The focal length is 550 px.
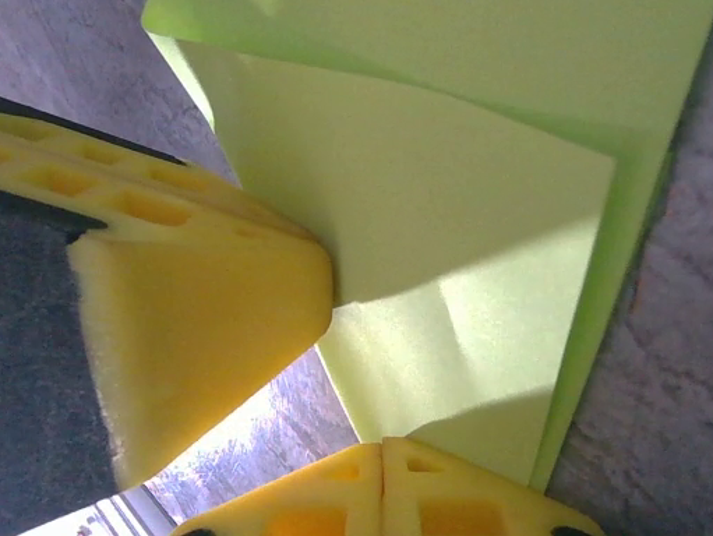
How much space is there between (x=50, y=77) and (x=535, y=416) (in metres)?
0.17

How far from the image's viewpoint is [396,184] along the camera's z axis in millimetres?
74

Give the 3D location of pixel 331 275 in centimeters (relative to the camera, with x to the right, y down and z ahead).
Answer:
(-0.4, 0.1, 8.9)

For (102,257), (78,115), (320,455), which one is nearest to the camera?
(102,257)

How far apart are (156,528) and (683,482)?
0.22m

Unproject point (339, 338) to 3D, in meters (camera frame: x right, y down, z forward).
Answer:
(-0.003, 0.012, 0.094)

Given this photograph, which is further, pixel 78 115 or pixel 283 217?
pixel 78 115

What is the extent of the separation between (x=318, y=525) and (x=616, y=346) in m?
0.04

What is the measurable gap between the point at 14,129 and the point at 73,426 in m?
0.05

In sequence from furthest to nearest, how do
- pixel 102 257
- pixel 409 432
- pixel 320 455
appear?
1. pixel 320 455
2. pixel 409 432
3. pixel 102 257

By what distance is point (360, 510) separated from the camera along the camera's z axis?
6.9cm

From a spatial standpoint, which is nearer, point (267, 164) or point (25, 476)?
point (25, 476)

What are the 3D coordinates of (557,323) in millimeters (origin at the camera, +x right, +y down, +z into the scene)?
(23, 6, 62)

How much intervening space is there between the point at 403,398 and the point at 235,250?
1.37 inches

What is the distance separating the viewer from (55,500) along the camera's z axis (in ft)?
0.23

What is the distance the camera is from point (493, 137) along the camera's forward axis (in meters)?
0.06

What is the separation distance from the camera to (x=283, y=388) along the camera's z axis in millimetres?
115

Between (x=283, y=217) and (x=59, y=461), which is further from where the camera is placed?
(x=283, y=217)

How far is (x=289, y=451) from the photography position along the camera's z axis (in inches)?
4.78

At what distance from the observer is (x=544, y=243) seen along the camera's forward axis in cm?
6.0

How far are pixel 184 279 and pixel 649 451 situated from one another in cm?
5.9

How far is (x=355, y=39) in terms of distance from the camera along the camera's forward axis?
0.07m

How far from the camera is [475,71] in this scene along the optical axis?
61 millimetres
